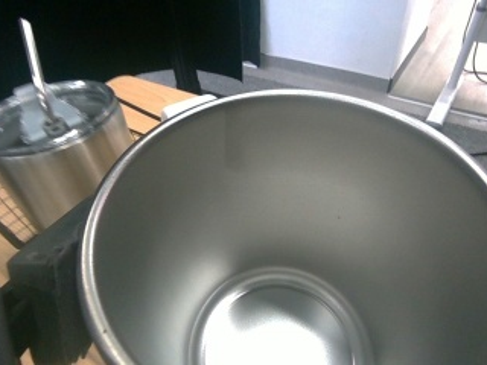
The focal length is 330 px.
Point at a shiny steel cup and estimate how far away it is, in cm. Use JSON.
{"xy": [50, 169], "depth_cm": 19.3}
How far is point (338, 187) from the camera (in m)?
0.10
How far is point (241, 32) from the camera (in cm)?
137.3
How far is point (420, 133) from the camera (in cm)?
8.1
